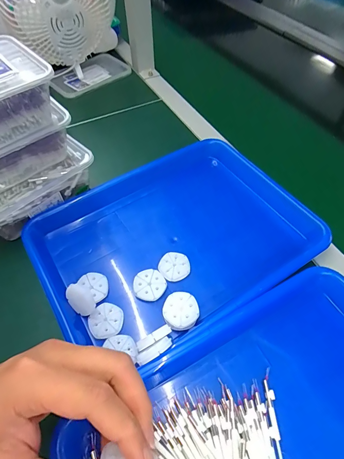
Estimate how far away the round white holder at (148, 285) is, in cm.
34.5
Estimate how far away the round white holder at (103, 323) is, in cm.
32.1
